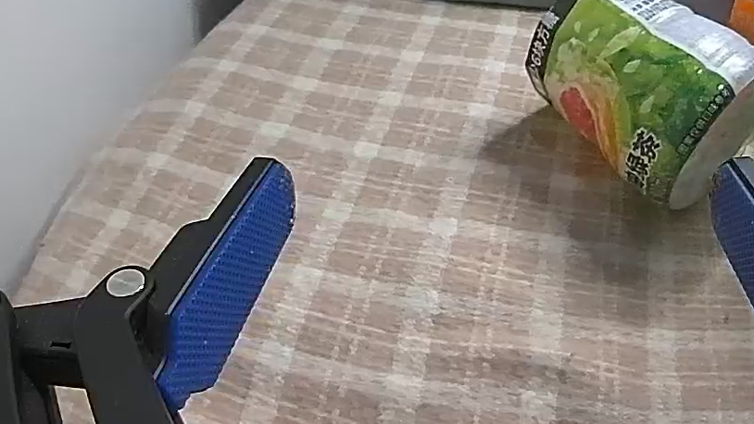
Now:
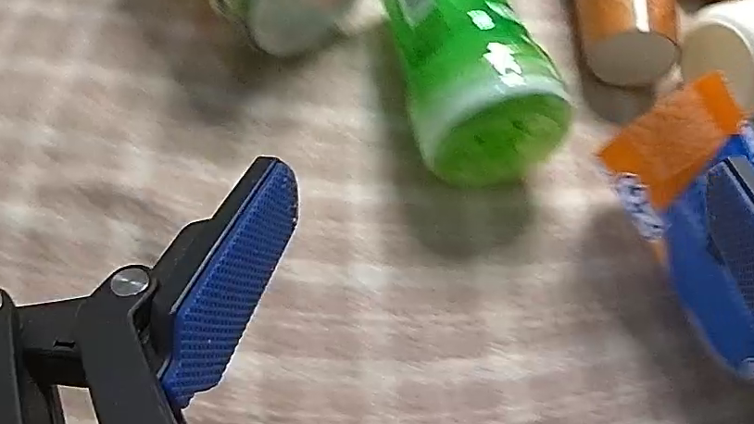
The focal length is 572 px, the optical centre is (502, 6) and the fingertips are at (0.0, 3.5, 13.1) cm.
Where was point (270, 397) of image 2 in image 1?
out of view
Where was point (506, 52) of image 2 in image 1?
out of view
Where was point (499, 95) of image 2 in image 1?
out of view
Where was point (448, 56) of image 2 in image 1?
out of view
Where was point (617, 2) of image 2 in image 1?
out of view
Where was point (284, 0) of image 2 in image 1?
[700, 158]
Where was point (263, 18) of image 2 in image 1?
[681, 178]
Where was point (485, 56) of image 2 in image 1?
out of view
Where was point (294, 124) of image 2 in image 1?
[696, 278]
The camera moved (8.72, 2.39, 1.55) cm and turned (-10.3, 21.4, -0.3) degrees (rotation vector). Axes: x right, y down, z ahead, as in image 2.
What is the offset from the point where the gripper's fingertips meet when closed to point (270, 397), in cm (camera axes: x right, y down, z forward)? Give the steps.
In image 1: out of view, so can't triangulate
Depth ≈ 14.7 cm
Right of the camera ≈ -7.8 cm
Down from the camera ≈ 13.2 cm
From the fingertips = (right, down, depth) - fingertips = (-7.8, 13.2, 14.7) - (0.0, 3.5, 13.1) = (-7.8, 9.7, 1.6) cm
If I closed now, would that point be between the fingertips? no
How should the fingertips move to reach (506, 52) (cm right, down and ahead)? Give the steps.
In image 1: out of view, so can't triangulate
Depth ≈ 22.8 cm
Right of the camera = (x - centre x) · depth / focal length = (506 - 502) · 22.8 / 572 = 0.2 cm
Down from the camera = (y - centre y) · depth / focal length = (52 - 6) · 22.8 / 572 = 1.8 cm
From the fingertips = (right, down, depth) - fingertips = (0.2, 1.8, 22.8) - (0.0, 3.5, 13.1) = (0.2, -1.7, 9.7) cm
If I closed now, would that point be between the fingertips? no
